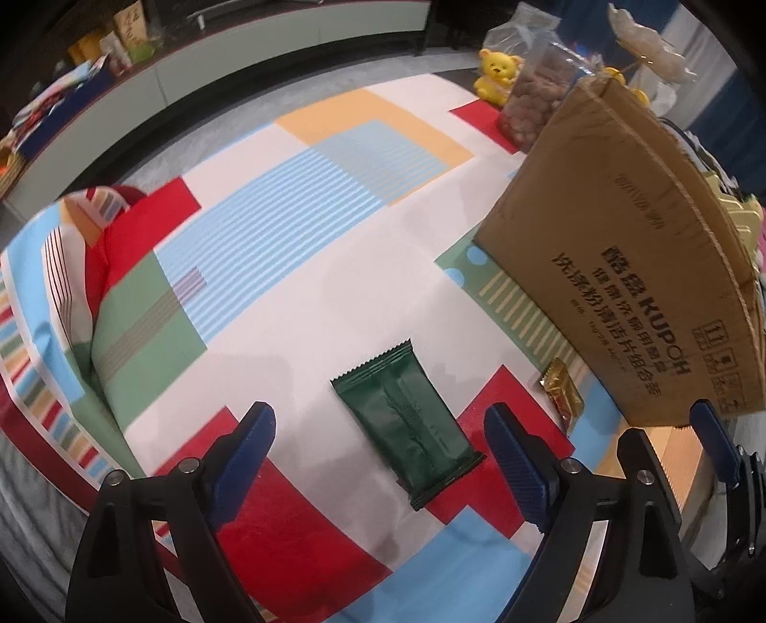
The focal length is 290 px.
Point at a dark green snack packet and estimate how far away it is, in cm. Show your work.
Position in the image: (407, 422)
Opposite edges: (373, 446), (444, 401)
Apparent size = sqrt((444 - 373)^2 + (446 - 401)^2) = 84 px
Real size: about 5.0 cm
Depth = focal length * real size / apparent size = 290 * 5.0 / 84 = 17.3 cm
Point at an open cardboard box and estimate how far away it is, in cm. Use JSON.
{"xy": [623, 269], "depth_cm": 12.2}
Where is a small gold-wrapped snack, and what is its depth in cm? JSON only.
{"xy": [563, 396], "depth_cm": 17.5}
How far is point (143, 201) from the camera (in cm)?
20.1
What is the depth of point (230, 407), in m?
0.163
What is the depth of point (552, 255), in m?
0.162
